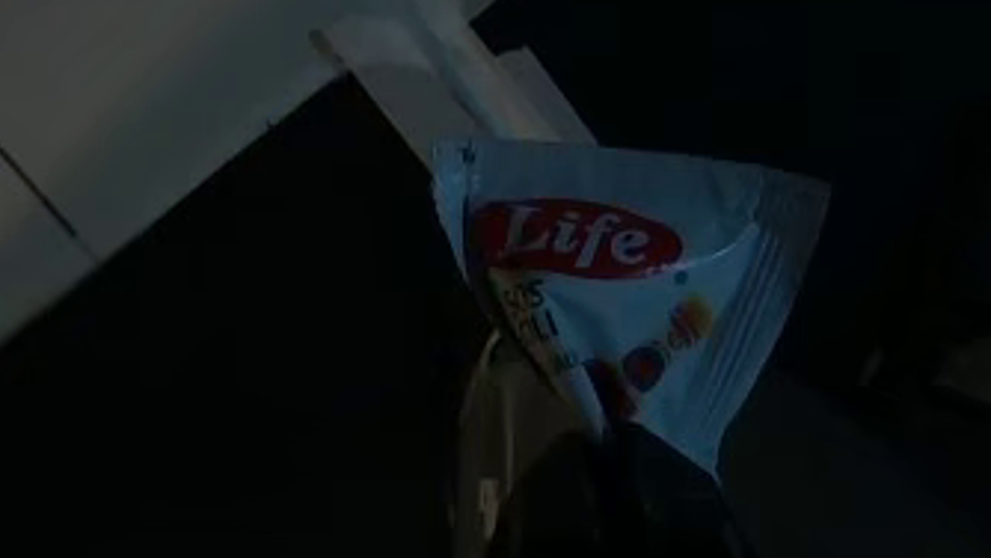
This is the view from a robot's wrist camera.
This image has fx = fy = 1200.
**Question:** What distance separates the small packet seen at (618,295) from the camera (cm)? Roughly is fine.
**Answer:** Approx. 12 cm

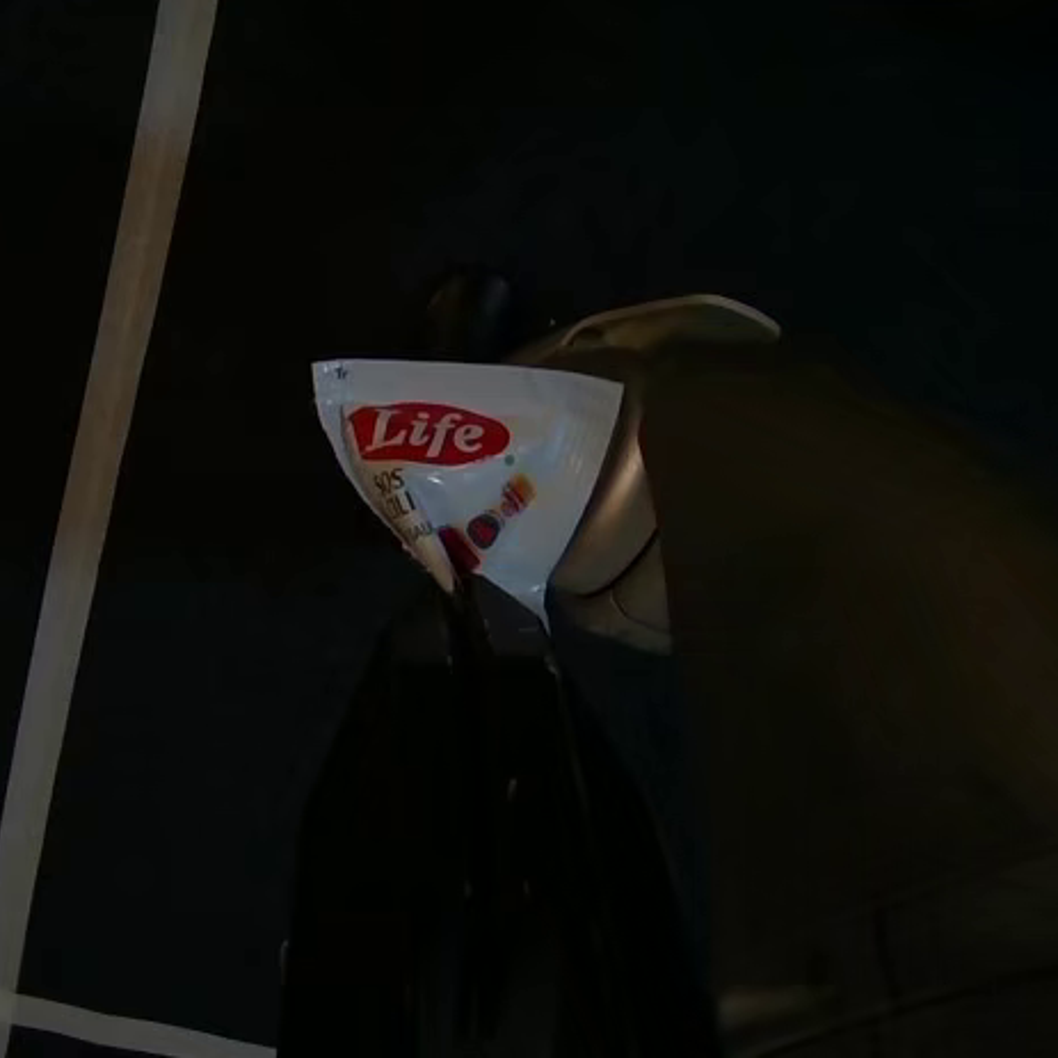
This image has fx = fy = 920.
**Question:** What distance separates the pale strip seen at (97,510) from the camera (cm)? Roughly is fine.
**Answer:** Approx. 65 cm

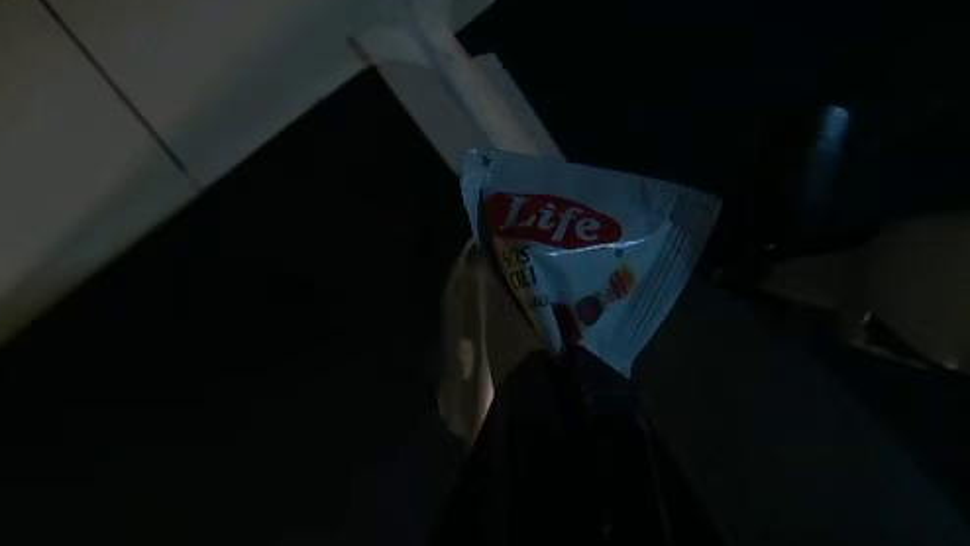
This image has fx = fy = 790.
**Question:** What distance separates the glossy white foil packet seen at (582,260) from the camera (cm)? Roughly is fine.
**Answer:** Approx. 12 cm

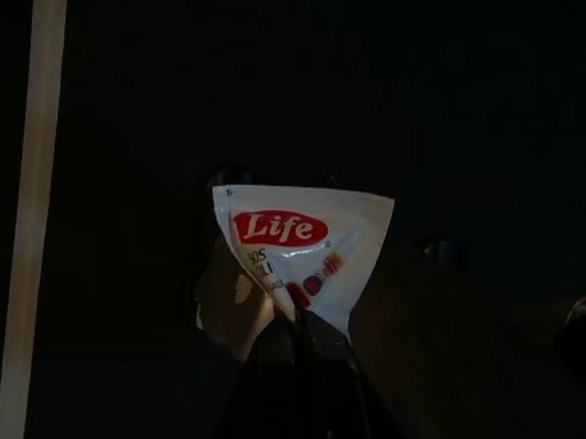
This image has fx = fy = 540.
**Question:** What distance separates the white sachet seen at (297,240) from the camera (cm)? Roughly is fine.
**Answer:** Approx. 12 cm

